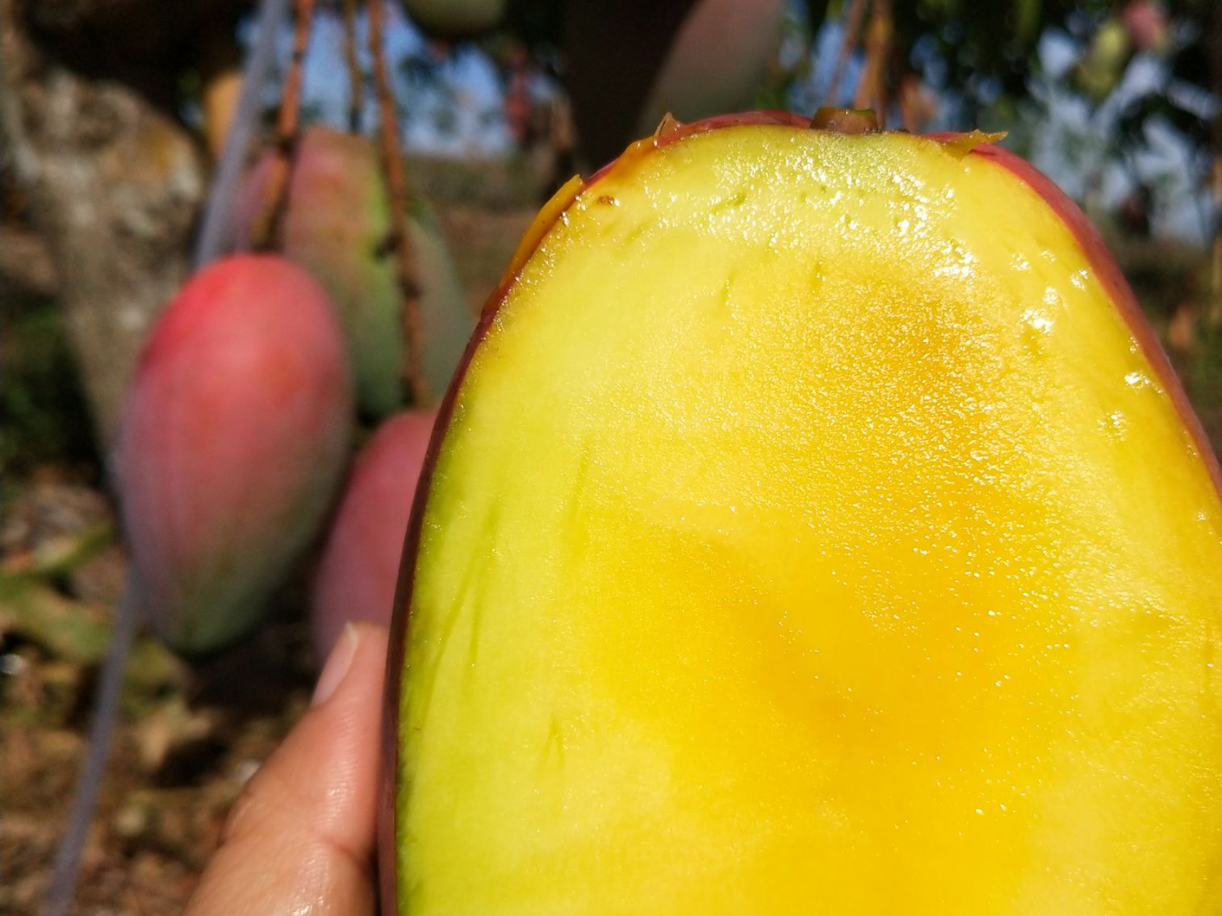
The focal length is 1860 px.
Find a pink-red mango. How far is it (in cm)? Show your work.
Position in the image: (231, 443)
Edges: (190, 651), (268, 253)
Size in the image = √((268 − 190)² + (651 − 253)²) = 406 px
True size ≈ 11.6 cm
Depth = focal length × true size ÷ size in the image = 1860 × 11.6 ÷ 406 = 53.1 cm
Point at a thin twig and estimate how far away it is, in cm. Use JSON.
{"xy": [389, 136], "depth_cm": 53.9}
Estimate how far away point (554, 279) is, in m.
0.391
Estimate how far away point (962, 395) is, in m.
0.399
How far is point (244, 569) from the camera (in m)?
0.546
